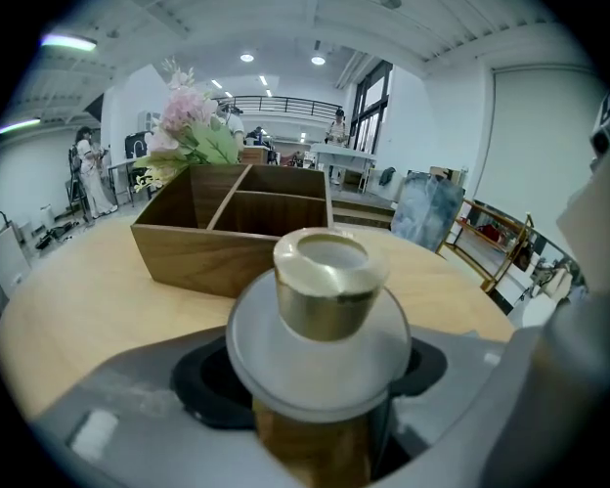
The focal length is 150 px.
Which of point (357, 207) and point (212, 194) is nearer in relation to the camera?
point (212, 194)

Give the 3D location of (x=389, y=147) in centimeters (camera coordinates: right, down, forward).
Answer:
(165.7, -192.9, 237.5)

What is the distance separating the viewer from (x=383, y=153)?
8.479 ft

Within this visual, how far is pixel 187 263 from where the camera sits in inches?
3.99

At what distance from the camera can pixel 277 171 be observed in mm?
163

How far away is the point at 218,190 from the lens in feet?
0.56

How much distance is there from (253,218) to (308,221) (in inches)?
1.98

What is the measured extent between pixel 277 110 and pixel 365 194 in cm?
528.3

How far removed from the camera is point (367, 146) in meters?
3.51

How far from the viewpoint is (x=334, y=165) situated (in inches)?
101.08

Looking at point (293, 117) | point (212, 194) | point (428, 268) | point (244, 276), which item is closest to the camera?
point (244, 276)

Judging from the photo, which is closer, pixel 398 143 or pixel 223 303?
pixel 223 303

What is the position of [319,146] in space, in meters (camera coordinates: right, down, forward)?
(0.228, -1.638, 2.205)

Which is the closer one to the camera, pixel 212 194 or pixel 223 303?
pixel 223 303

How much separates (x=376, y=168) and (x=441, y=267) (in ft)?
11.26

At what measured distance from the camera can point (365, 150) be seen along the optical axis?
3623 mm

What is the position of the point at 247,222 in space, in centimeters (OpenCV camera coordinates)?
(-5.3, -2.0, 13.3)

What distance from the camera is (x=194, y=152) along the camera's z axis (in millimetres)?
136

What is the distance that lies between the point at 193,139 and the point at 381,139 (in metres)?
3.77

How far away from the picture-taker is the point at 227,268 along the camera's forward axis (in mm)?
102

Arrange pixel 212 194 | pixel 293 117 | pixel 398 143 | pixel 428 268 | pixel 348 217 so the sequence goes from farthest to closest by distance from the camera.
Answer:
pixel 293 117
pixel 398 143
pixel 348 217
pixel 428 268
pixel 212 194

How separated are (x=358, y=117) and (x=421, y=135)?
11.045ft

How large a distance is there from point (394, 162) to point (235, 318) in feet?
10.37
